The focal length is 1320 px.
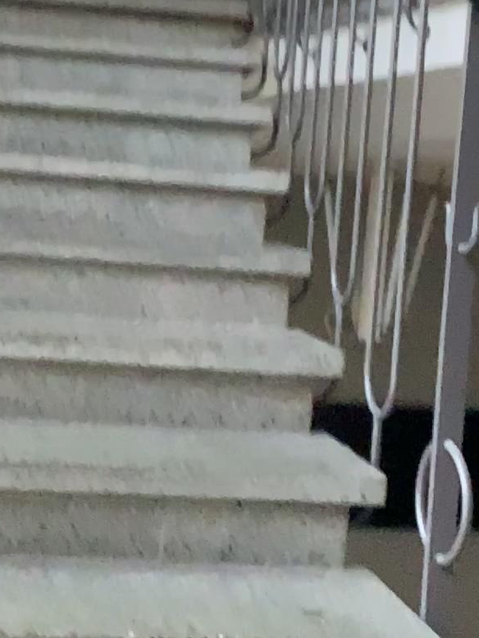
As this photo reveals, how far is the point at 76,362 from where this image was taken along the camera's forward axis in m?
2.34

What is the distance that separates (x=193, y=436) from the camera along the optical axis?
2.23m

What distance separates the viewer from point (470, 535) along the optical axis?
194cm

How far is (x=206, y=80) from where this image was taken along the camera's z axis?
3496mm

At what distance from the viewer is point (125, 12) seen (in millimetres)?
3790

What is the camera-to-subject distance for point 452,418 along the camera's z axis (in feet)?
6.33

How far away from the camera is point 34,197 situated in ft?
9.27

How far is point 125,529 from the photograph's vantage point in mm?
2070

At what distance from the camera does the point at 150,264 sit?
2648 mm
